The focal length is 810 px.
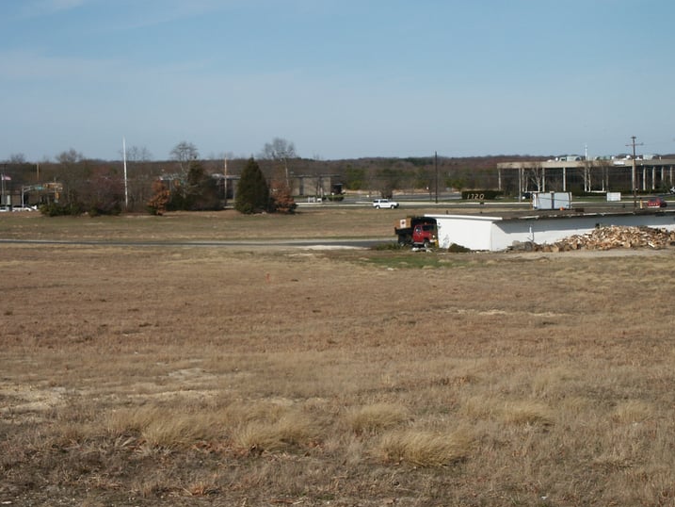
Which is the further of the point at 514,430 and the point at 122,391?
the point at 122,391

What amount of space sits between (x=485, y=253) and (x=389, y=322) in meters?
28.7

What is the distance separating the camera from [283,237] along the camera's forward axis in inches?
2704

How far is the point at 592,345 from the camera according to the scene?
56.5ft

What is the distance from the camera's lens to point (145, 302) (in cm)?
2833

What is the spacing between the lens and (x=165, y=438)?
7.75m

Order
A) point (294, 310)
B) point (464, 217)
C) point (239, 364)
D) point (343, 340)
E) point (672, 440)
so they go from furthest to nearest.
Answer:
1. point (464, 217)
2. point (294, 310)
3. point (343, 340)
4. point (239, 364)
5. point (672, 440)

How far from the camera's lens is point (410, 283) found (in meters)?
35.2

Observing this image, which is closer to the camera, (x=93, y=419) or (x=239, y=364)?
(x=93, y=419)

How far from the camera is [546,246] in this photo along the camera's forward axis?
172ft

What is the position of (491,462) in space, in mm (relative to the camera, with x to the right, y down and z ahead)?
(1383, 1868, 7248)

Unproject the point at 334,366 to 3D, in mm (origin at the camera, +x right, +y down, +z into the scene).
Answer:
(-50, 1990, 14309)

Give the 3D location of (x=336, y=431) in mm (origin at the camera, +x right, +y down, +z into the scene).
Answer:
(-10, 1851, 8442)

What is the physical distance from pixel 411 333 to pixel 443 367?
697cm

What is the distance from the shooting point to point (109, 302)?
28065 millimetres

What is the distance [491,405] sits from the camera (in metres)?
9.56

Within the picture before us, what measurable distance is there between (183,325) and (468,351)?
9.10 m

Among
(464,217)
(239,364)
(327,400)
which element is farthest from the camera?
(464,217)

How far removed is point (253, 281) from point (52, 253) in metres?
21.3

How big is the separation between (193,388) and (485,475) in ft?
19.9

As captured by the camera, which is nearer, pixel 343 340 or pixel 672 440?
pixel 672 440

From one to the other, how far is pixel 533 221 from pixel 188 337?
37267mm

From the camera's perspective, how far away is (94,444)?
766 centimetres
